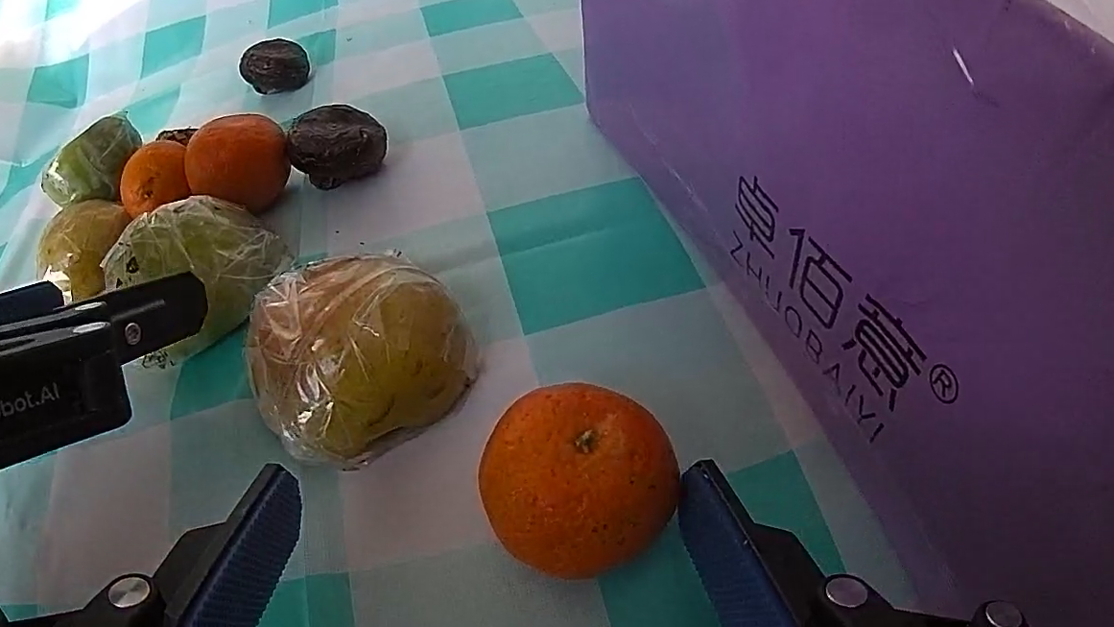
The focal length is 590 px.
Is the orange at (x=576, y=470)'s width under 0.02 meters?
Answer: nope
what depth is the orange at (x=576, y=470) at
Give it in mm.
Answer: 106 millimeters, roughly.
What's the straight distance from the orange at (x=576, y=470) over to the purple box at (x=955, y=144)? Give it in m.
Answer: Somewhere around 0.084 meters.
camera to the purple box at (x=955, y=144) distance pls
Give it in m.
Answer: Its depth is about 0.059 meters.
